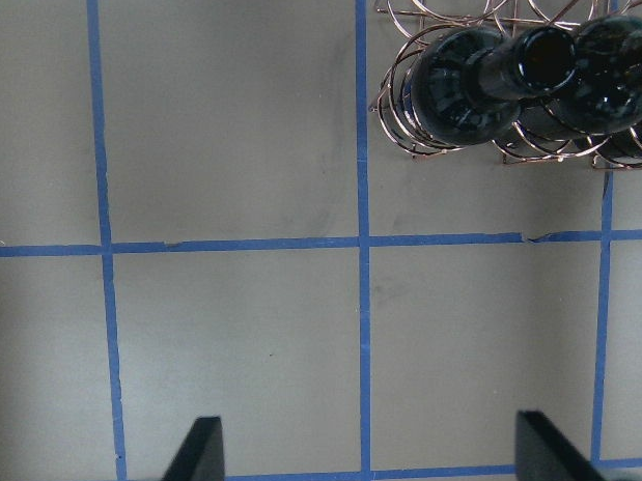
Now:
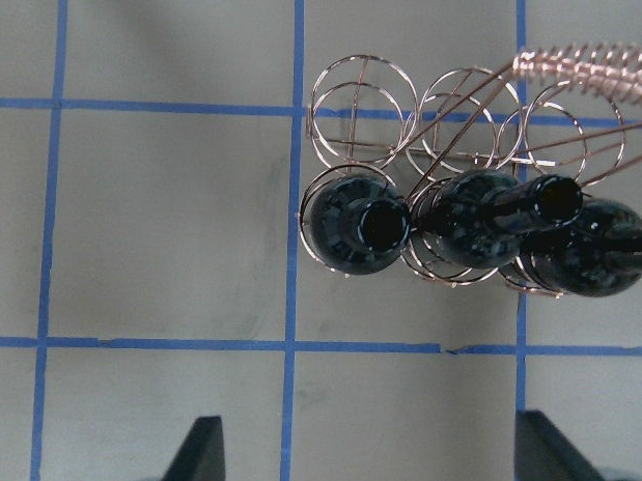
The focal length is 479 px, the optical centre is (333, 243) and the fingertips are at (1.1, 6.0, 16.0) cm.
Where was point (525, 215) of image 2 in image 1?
out of view
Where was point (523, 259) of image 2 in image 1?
[637, 128]
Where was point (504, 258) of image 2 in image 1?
[624, 122]
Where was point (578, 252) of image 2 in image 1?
out of view
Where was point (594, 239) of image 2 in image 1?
out of view
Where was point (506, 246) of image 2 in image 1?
[634, 105]
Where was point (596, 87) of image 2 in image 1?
out of view
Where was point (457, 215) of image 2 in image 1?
[582, 70]
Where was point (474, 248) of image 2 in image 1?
[598, 108]
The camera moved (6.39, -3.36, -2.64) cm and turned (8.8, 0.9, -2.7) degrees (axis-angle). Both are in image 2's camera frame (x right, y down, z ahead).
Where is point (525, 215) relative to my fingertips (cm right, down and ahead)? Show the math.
Same point in image 1: out of view, so can't triangulate
Estimated depth ≈ 25.6 cm
Right of the camera = (x - centre x) × depth / focal length = (525 - 333) × 25.6 / 479 = 10.3 cm
Down from the camera = (y - centre y) × depth / focal length = (215 - 243) × 25.6 / 479 = -1.5 cm
From the fingertips = (right, down, depth) - fingertips = (10.3, -1.5, 25.6) - (1.1, 6.0, 16.0) = (9.2, -7.5, 9.6) cm
Would the fingertips close on that exact spot? no
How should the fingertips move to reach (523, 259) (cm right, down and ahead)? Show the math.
Same point in image 1: (637, 128)
Lens distortion: small
Corrected for the turn = (637, 128) rotated by (-8.8, -0.9, 2.7) degrees = (623, 218)
Shift in x = 623 - 523 = 100 px
Pixels from centre = 623 - 333 = 290 px
Depth = (focal length × move right - pixels from centre × move ahead) / shift = (479 × 6.39 - 290 × (-2.64)) / 100 = (3060.81 - (-765.6)) / 100 = 3826.41 / 100 = 38.3 cm
Right of the camera = (x - centre x) × depth / focal length = (523 - 333) × 38.3 / 479 = 15.2 cm
Down from the camera = (y - centre y) × depth / focal length = (259 - 243) × 38.3 / 479 = 1.3 cm
From the fingertips = (right, down, depth) - fingertips = (15.2, 1.3, 38.3) - (1.1, 6.0, 16.0) = (14.1, -4.7, 22.3) cm
Would the fingertips close on that exact spot? no
